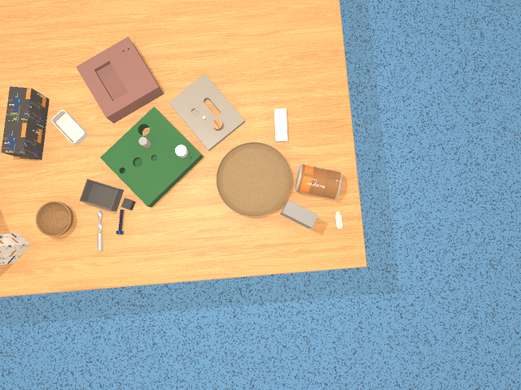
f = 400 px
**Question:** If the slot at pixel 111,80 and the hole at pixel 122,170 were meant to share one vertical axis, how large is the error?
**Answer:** 23.9 centimetres

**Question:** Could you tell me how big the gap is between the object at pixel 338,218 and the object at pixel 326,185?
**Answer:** 3.9 centimetres

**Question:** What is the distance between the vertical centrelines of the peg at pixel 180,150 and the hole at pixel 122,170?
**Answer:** 16.5 centimetres

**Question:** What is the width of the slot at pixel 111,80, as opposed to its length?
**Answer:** 4.7 centimetres

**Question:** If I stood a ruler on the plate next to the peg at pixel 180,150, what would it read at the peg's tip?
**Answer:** 2.6 centimetres

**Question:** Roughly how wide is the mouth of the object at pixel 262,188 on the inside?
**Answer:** 19.8 centimetres

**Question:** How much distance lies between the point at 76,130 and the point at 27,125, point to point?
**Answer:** 12.0 centimetres

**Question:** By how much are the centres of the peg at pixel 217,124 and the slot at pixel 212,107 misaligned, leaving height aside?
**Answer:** 5.5 centimetres

